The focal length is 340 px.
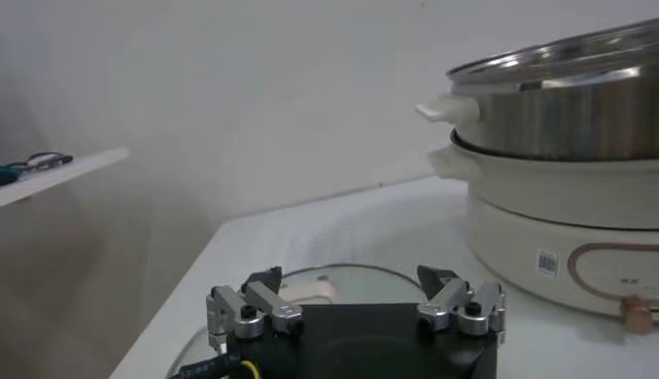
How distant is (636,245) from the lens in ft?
0.823

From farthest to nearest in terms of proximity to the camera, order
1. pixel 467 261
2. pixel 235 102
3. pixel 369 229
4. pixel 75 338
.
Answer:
pixel 75 338
pixel 235 102
pixel 369 229
pixel 467 261

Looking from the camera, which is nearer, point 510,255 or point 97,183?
point 510,255

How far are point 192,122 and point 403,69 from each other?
434 mm

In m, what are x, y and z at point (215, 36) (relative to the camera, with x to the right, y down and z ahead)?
(-0.221, -0.294, 0.634)

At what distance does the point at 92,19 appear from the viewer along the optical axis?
628mm

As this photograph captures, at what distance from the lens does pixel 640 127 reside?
0.724 ft

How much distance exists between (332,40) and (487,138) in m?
0.420

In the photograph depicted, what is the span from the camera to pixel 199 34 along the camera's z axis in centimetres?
63.4

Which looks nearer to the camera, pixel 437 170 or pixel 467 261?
pixel 437 170

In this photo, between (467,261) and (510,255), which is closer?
(510,255)

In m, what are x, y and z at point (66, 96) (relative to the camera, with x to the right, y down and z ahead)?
(-0.537, -0.194, 0.674)

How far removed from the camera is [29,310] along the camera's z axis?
0.848 metres

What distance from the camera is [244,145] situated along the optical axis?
702 millimetres

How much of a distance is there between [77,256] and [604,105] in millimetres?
997

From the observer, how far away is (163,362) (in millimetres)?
373

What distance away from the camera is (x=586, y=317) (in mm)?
296

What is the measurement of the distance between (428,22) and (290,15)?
254 millimetres

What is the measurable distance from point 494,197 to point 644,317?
14.3cm

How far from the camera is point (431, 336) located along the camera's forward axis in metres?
0.149

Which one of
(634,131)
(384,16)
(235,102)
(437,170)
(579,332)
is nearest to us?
(634,131)

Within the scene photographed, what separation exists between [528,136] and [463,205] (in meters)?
0.293

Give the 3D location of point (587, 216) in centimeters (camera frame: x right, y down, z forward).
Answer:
(20.2, 1.9, 26.5)
